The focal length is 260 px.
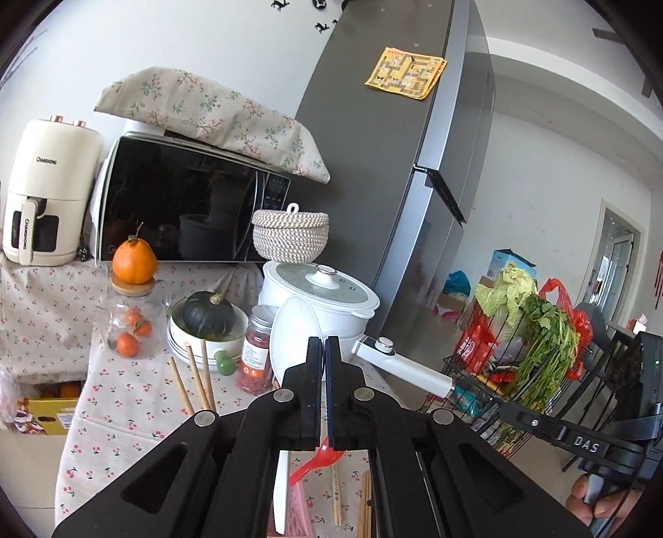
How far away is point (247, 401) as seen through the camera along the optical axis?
0.375 metres

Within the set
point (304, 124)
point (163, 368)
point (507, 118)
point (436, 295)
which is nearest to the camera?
point (163, 368)

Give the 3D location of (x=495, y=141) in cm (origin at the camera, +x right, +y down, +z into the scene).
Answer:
(224.2, -180.3, 240.1)

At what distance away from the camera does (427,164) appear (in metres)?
0.602

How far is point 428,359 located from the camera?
145.5cm

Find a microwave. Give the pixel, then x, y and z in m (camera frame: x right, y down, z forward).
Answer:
[182, 203], at (-0.297, -0.160, 0.460)

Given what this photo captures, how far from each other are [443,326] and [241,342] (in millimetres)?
2272

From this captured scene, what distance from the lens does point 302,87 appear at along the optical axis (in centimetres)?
84.7

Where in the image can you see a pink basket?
(301, 513)

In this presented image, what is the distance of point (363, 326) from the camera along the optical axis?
47.2 centimetres

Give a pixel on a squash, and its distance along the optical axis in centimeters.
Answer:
(207,323), 39.8 centimeters

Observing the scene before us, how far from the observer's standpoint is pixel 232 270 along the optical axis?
68.5cm

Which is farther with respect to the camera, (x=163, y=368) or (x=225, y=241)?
(x=225, y=241)

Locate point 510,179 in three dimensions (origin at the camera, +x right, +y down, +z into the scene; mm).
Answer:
(2346, -1256, 2386)

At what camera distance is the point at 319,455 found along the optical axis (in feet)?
0.608

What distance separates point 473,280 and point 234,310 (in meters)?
2.886

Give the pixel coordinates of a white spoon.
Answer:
(290, 335)

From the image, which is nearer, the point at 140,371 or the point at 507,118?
the point at 140,371

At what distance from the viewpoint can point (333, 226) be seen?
0.789 meters

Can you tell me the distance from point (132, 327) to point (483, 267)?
3237 mm

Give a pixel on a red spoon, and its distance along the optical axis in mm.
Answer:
(317,457), 184 mm

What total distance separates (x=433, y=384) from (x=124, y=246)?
585 mm
